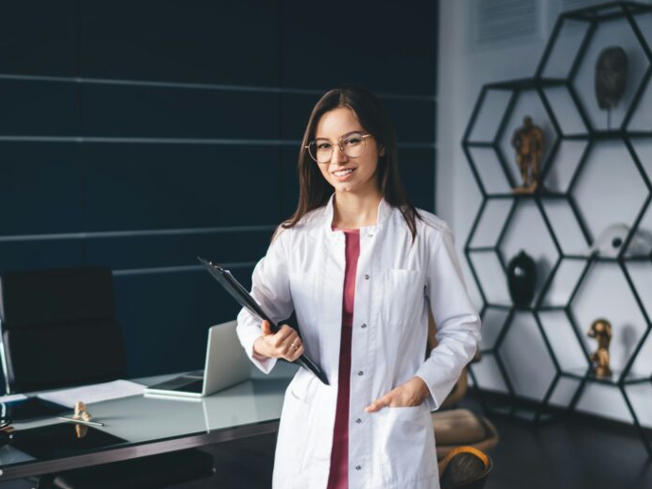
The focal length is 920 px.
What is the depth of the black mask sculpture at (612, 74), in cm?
477.7
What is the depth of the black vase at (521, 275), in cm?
530.1
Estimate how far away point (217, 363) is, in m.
2.863
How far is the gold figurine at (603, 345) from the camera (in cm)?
487.5
